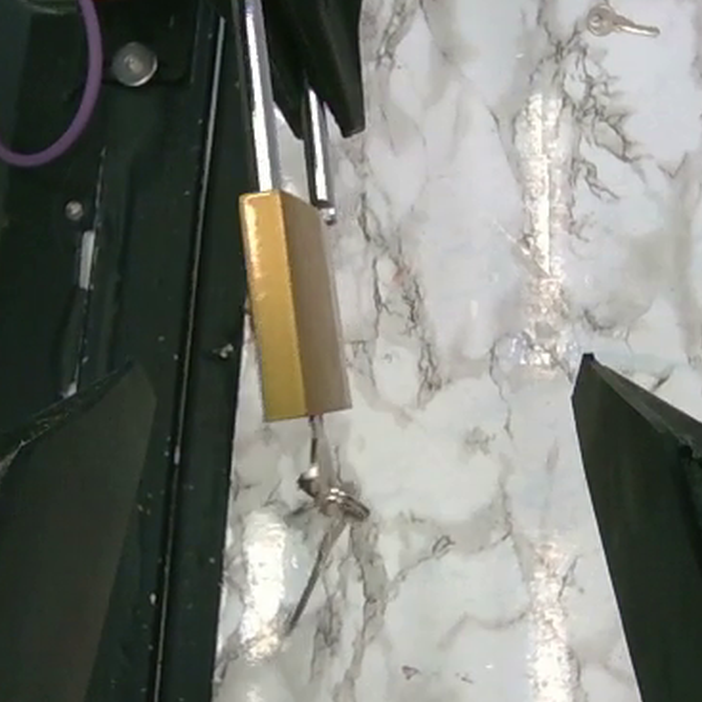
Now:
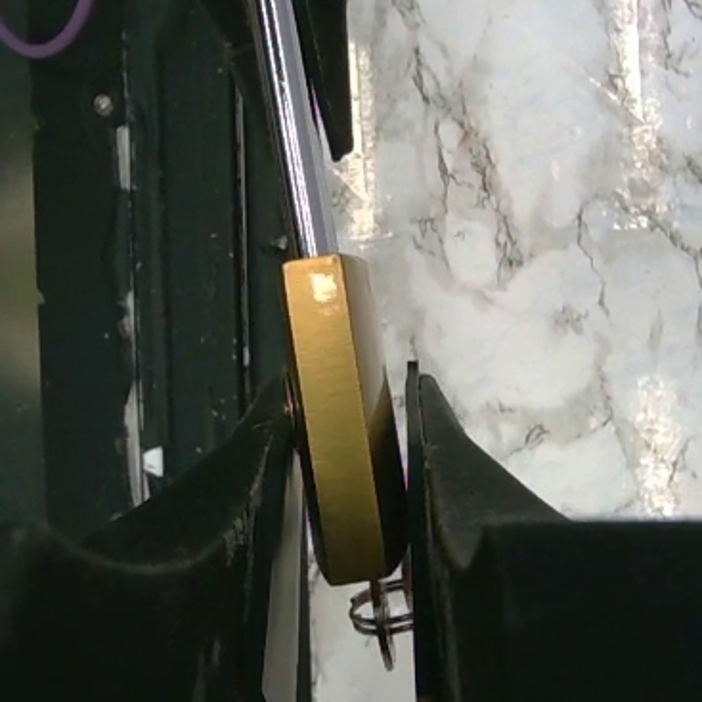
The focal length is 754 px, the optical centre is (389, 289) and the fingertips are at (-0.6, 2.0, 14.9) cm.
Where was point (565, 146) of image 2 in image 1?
[483, 289]
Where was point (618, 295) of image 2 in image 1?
[522, 422]
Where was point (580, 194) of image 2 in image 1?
[494, 331]
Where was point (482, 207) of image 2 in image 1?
[409, 335]
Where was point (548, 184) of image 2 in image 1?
[467, 320]
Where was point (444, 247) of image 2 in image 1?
[373, 367]
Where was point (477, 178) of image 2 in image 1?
[406, 309]
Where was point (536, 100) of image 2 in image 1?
[462, 248]
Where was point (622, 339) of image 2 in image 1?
[523, 461]
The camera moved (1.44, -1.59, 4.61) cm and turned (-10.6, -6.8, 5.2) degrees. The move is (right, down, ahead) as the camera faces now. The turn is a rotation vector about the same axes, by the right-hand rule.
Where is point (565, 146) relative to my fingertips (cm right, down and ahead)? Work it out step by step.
Same point in image 1: (483, 289)
Lens distortion: small
Corrected for the turn = (483, 289) rotated by (10.6, 6.8, -5.2) degrees = (572, 133)
Shift in y = 133 - 146 = -13 px
Pixels from centre = 133 - 289 = -156 px
Depth = (focal length × move down - pixels from centre × move ahead) / shift = (754 × (-1.59) - (-156) × 4.61) / (-13) = (-1198.86 - (-719.16)) / (-13) = -479.7 / (-13) = 36.9 cm
Right of the camera = (x - centre x) × depth / focal length = (565 - 389) × 36.9 / 754 = 8.6 cm
Down from the camera = (y - centre y) × depth / focal length = (146 - 289) × 36.9 / 754 = -7.0 cm
From the fingertips = (right, down, depth) - fingertips = (8.6, -7.0, 36.9) - (-0.6, 2.0, 14.9) = (9.2, -9.0, 22.0) cm
Between the fingers? no
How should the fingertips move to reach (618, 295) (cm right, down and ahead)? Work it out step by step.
Same point in image 1: (522, 422)
Lens distortion: small
Corrected for the turn = (522, 422) rotated by (10.6, 6.8, -5.2) degrees = (620, 266)
Shift in y = 266 - 295 = -29 px
Pixels from centre = 266 - 289 = -23 px
Depth = (focal length × move down - pixels from centre × move ahead) / shift = (754 × (-1.59) - (-23) × 4.61) / (-29) = (-1198.86 - (-106.03)) / (-29) = -1092.83 / (-29) = 37.7 cm
Right of the camera = (x - centre x) × depth / focal length = (618 - 389) × 37.7 / 754 = 11.5 cm
Down from the camera = (y - centre y) × depth / focal length = (295 - 289) × 37.7 / 754 = 0.3 cm
From the fingertips = (right, down, depth) - fingertips = (11.5, 0.3, 37.7) - (-0.6, 2.0, 14.9) = (12.1, -1.7, 22.8) cm
Between the fingers? no
